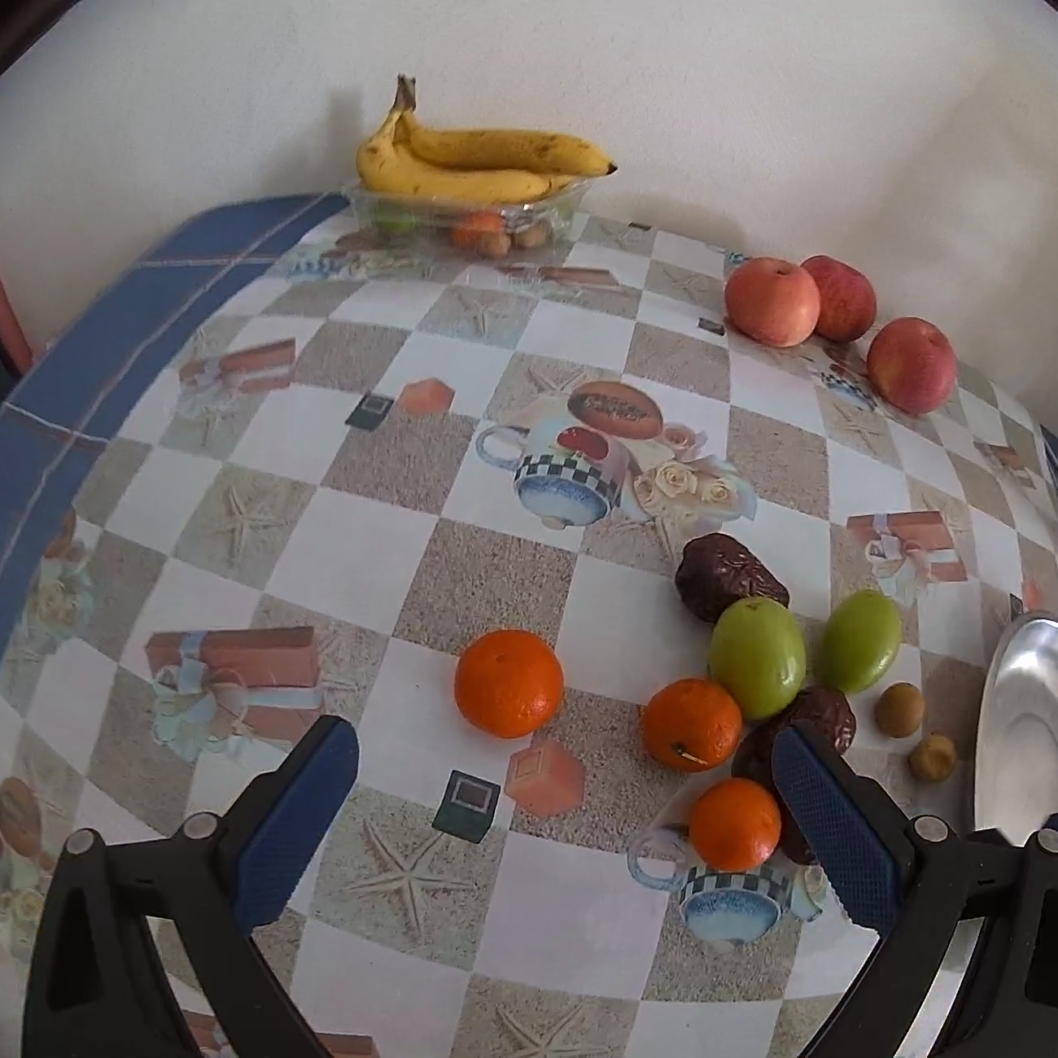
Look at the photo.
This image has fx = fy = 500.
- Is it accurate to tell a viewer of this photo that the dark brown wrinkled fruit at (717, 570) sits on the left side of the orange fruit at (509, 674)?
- No
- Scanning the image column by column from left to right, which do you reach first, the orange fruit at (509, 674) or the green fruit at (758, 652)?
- The orange fruit
